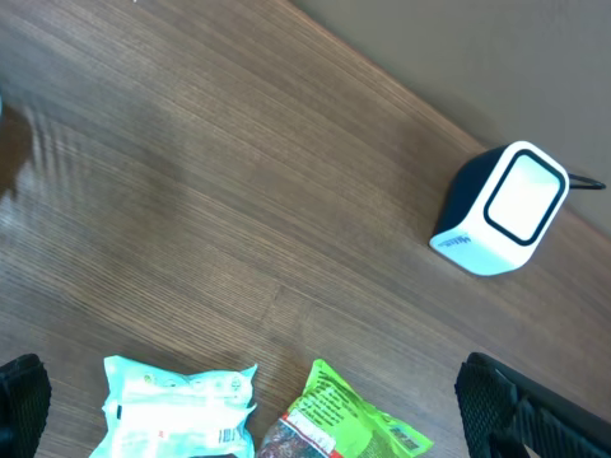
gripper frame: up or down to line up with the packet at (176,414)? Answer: down
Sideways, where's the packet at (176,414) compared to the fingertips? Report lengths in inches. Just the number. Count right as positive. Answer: -2.4
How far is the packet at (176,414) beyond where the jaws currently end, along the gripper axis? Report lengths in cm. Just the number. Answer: 14.8
